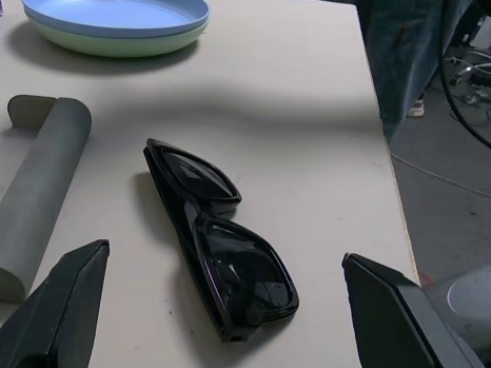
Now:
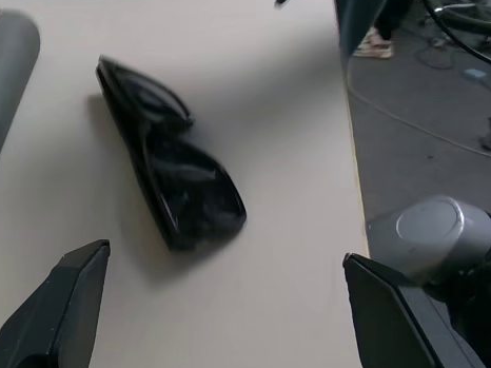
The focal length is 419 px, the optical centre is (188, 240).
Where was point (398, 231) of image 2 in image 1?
[450, 304]
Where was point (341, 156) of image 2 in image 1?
[392, 234]
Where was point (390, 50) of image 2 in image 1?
[422, 108]
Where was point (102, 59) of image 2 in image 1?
[150, 142]
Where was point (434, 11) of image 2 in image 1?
[464, 70]
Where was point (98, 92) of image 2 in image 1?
[146, 172]
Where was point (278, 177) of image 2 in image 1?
[328, 258]
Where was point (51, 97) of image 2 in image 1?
[100, 177]
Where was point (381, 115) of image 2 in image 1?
[418, 172]
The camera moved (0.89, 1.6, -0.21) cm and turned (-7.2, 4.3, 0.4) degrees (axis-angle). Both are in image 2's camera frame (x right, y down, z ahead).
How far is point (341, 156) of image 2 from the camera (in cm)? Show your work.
Match in image 1: (392, 234)
Lens distortion: small
Without the rotation = (392, 234) rotated by (7.2, -4.3, -0.4) degrees = (356, 181)
Disparity in y = 181 − 156 = 25 px
Pixels from centre = 181 − 240 = -59 px
Depth = (focal length × move down − pixels from centre × move ahead) / disparity = (419 × 1.6 − (-59) × (-0.21)) / 25 = (670.4 − 12.39) / 25 = 658.01 / 25 = 26.3 cm
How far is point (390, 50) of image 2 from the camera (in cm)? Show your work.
Match in image 1: (422, 108)
Lens distortion: small
Without the rotation = (422, 108) rotated by (7.2, -4.3, -0.4) degrees = (391, 52)
Disparity in y = 52 − 50 = 2 px, too small to triangulate
Depth ≈ 197.7 cm
